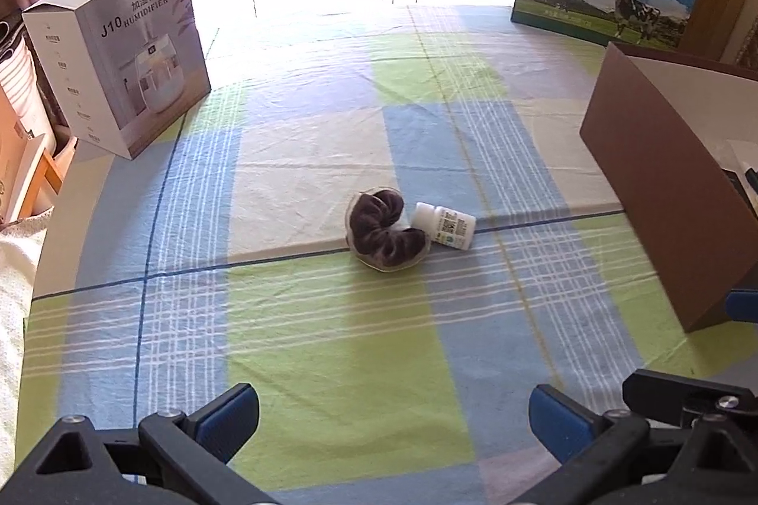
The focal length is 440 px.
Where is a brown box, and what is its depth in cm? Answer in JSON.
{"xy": [663, 188], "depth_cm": 29.8}
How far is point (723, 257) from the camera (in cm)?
24.2
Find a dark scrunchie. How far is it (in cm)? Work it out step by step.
Position in the image: (382, 237)
Edges: (357, 194), (405, 267)
Size in pixels = sqrt((405 - 357)^2 + (267 - 194)^2) = 87 px
Physical size: about 6.0 cm
Depth = focal length * physical size / size in pixels = 440 * 6.0 / 87 = 30.3 cm
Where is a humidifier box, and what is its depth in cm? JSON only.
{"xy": [118, 54], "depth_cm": 29.5}
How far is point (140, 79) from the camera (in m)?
0.334
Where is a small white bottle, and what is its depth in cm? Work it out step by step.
Position in the image: (445, 225)
Edges: (412, 216), (473, 235)
Size in pixels = sqrt((473 - 412)^2 + (235 - 216)^2) = 64 px
Physical size: about 4.7 cm
Depth = focal length * physical size / size in pixels = 440 * 4.7 / 64 = 32.3 cm
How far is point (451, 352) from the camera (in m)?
0.286
